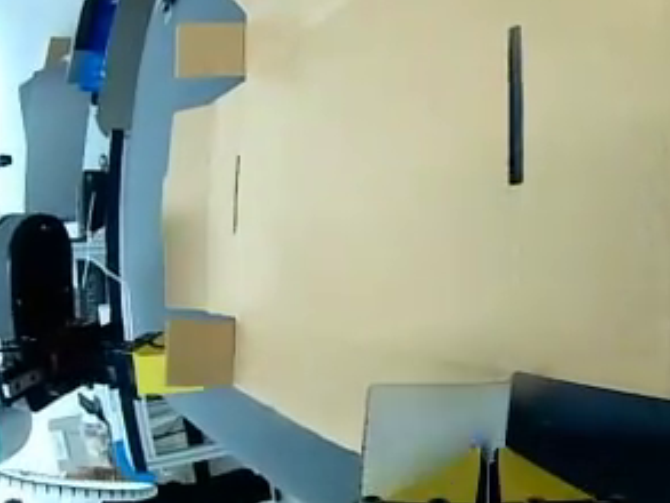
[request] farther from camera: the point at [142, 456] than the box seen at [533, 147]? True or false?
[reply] True.
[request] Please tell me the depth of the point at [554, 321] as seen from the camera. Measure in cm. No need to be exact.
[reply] About 10 cm.
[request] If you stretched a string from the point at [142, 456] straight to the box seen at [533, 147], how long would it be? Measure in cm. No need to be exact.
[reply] About 142 cm.
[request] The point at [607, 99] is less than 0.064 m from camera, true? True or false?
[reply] False.
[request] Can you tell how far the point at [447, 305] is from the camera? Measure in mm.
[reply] About 132 mm.
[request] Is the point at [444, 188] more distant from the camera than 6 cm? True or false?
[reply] True.
